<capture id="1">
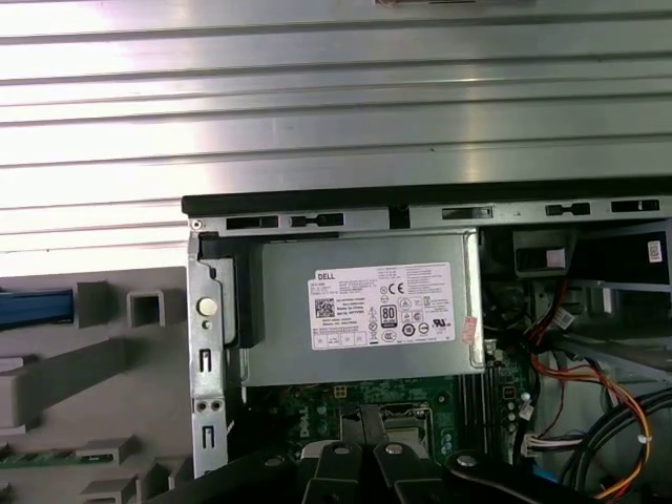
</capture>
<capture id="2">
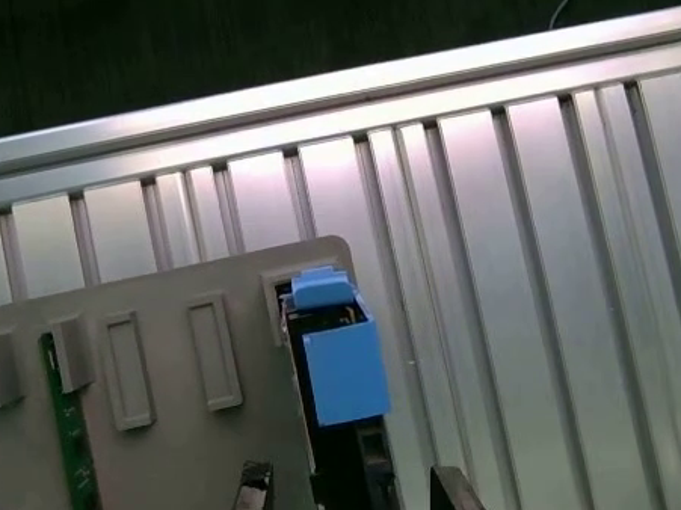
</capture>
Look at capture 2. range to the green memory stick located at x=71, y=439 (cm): 28.9
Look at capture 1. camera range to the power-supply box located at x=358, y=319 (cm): 22.3
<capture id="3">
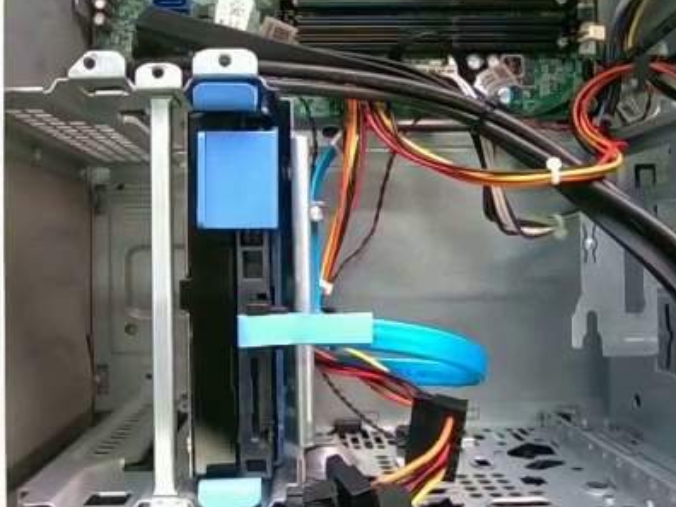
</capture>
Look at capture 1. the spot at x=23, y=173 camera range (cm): 37.8
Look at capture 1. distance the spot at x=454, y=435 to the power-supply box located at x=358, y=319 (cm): 20.3
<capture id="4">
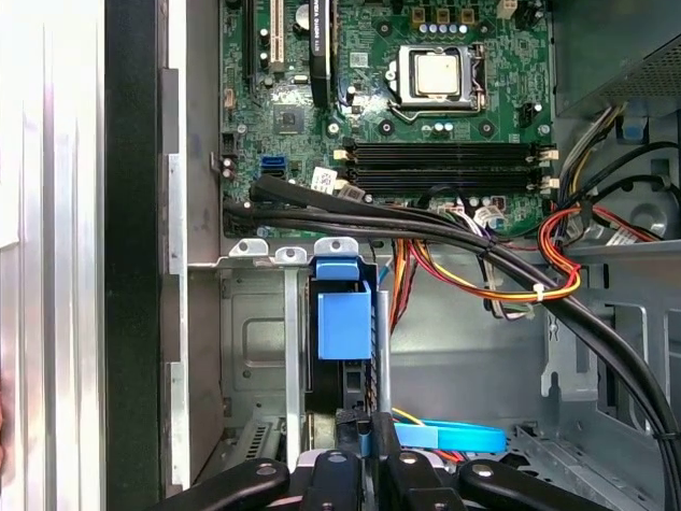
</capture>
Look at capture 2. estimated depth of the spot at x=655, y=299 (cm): 34.1
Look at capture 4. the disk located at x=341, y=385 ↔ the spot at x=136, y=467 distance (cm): 7.8
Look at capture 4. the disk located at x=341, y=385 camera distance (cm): 17.0
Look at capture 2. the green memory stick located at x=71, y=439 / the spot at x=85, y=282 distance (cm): 8.0
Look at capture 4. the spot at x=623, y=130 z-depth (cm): 32.8
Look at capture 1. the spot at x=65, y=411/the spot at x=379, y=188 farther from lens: spot at x=65, y=411
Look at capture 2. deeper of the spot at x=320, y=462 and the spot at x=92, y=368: spot at x=92, y=368
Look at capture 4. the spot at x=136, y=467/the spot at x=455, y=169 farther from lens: spot at x=455, y=169
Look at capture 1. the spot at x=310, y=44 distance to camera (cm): 38.7
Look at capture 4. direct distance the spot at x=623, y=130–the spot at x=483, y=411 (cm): 24.3
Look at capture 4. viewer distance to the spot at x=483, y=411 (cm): 32.4
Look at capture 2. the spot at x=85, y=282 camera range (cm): 31.6
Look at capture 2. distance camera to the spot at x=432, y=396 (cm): 32.9
